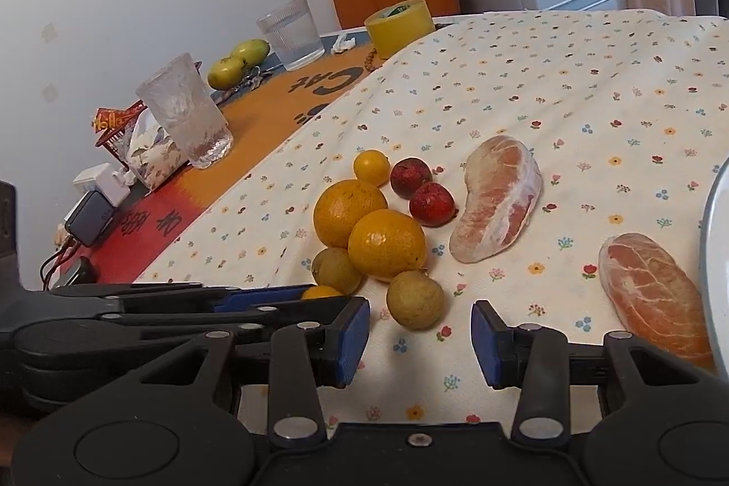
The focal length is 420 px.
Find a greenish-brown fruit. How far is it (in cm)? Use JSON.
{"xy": [415, 299], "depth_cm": 18.1}
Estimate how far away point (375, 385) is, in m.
0.174
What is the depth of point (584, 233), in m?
0.195
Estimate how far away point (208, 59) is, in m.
1.070
